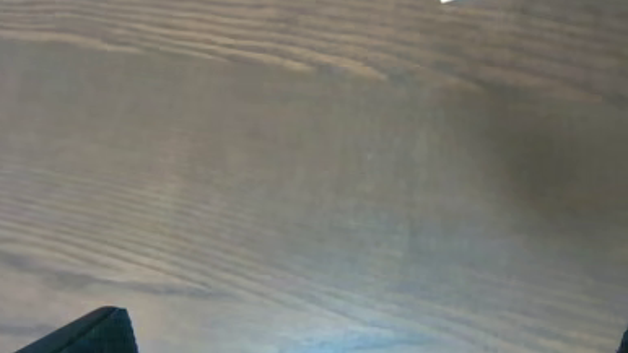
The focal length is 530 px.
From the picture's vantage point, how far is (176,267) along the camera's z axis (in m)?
0.411

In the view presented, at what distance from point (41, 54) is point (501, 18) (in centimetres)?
40.7

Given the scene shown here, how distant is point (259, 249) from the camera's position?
39.7 centimetres

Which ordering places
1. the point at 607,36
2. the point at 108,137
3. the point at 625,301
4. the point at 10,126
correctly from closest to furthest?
1. the point at 625,301
2. the point at 607,36
3. the point at 108,137
4. the point at 10,126

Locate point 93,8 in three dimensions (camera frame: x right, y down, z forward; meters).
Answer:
(-0.201, -0.155, 0.502)

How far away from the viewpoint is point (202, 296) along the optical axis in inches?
15.73

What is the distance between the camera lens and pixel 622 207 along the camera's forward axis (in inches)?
13.15

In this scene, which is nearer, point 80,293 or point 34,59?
point 80,293

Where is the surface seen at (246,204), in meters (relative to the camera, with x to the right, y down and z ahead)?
(-0.050, 0.020, 0.409)

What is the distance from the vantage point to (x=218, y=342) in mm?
387

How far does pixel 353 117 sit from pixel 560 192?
15.9 cm

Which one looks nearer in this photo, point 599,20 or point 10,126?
point 599,20

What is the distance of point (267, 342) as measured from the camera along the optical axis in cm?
37.8

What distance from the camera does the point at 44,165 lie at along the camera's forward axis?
1.535 ft

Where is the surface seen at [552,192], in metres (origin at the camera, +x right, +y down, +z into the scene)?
(0.164, 0.011, 0.349)

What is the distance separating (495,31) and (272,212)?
0.716ft

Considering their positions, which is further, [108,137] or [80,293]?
[108,137]

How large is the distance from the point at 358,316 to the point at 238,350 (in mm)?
88

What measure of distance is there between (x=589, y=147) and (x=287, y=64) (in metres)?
0.239

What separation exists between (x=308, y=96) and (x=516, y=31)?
169mm

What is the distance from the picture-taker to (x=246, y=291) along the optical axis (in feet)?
1.284

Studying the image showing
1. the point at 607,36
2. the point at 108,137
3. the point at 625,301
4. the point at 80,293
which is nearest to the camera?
the point at 625,301

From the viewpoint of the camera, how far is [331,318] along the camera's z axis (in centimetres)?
37.0
